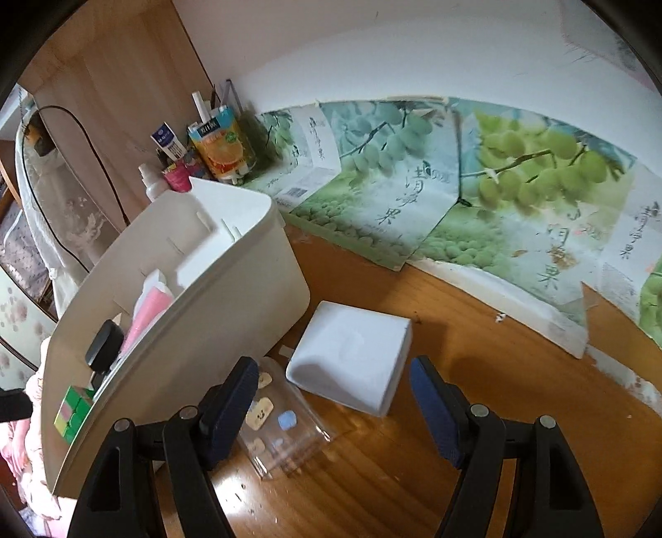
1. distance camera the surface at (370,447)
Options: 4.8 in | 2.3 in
4.8 in
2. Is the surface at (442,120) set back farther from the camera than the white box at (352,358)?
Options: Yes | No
Yes
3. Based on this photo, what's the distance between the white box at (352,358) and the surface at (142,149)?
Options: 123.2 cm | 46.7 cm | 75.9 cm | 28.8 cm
46.7 cm
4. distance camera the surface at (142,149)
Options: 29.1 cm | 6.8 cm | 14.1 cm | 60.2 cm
29.1 cm
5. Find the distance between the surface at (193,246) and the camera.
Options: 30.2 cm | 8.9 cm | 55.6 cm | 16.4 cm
30.2 cm
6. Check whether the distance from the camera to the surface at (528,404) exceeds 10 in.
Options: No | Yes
No
